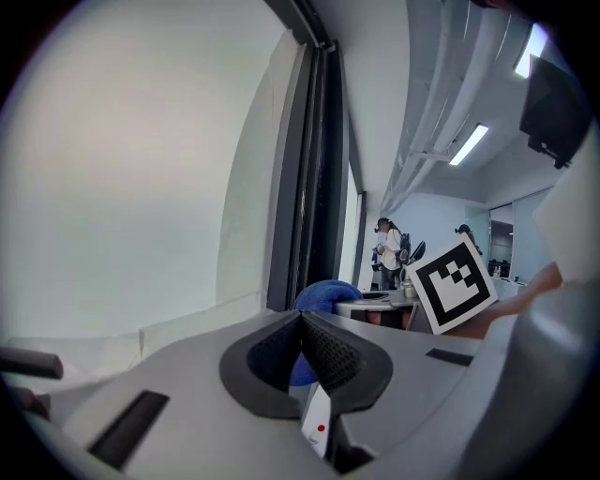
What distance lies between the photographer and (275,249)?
23.5 centimetres

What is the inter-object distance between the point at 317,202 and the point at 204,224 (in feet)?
0.537

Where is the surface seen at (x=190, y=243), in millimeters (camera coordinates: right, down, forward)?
(-118, 3, 133)

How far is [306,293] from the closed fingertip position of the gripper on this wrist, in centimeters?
5.3

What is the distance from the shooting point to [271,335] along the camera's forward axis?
70 millimetres

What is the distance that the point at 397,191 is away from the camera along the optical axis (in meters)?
2.069

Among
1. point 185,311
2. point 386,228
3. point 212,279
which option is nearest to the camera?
point 185,311

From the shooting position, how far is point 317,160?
0.714ft

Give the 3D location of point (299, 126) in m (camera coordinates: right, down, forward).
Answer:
(0.001, -0.213, 0.221)

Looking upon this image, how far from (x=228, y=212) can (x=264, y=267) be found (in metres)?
0.112

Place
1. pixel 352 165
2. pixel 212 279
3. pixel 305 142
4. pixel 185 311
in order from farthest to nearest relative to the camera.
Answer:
pixel 352 165 > pixel 305 142 > pixel 212 279 > pixel 185 311

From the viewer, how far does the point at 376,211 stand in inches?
99.43

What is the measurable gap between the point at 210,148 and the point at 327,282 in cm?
21.5

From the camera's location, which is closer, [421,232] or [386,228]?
[386,228]

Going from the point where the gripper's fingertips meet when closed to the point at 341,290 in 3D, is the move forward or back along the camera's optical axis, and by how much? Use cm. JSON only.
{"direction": "forward", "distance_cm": 5.0}

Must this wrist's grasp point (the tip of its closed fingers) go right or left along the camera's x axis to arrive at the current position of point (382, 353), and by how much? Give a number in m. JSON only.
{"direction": "right", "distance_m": 0.029}

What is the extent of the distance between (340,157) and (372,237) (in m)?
2.617

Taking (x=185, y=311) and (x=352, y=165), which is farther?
(x=352, y=165)

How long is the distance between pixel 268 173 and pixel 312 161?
0.078 metres

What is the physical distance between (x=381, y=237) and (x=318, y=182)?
2.145 metres

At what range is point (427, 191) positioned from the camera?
2740 mm

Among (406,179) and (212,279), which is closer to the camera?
(212,279)

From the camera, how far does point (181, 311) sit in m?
0.122

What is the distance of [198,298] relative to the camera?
0.464ft

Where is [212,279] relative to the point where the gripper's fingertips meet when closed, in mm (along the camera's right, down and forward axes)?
(-117, -4, 49)

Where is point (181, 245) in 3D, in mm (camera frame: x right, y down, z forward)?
(-123, 5, 124)

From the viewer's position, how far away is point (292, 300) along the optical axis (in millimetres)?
223
